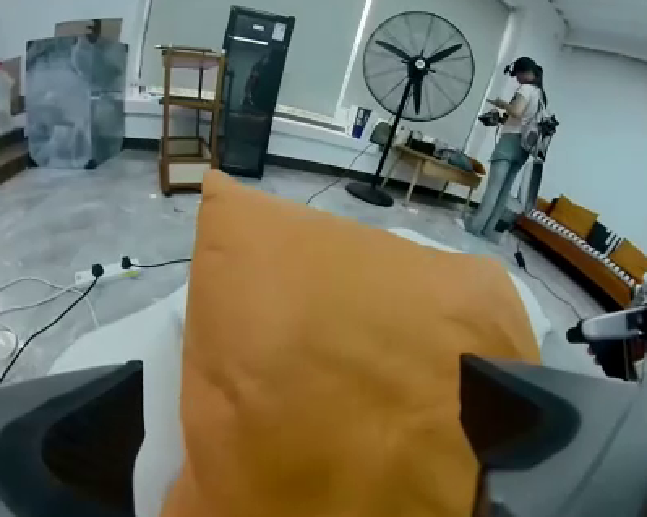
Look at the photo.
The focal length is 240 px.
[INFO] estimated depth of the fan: 1.3 meters
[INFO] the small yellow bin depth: not in the image
